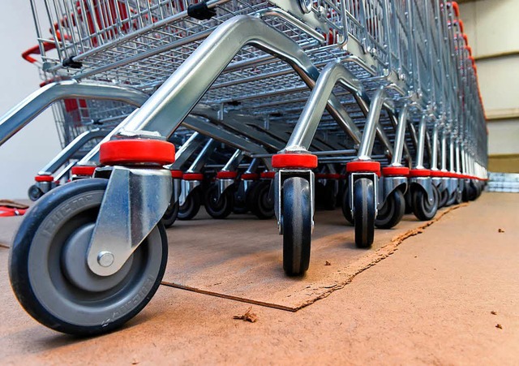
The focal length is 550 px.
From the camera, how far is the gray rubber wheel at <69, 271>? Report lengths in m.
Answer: 0.447 m
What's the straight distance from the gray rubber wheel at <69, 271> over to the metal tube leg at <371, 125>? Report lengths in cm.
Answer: 61.1 cm
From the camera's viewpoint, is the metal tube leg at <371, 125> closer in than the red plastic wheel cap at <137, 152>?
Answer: nope
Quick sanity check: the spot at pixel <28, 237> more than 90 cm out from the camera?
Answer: nope
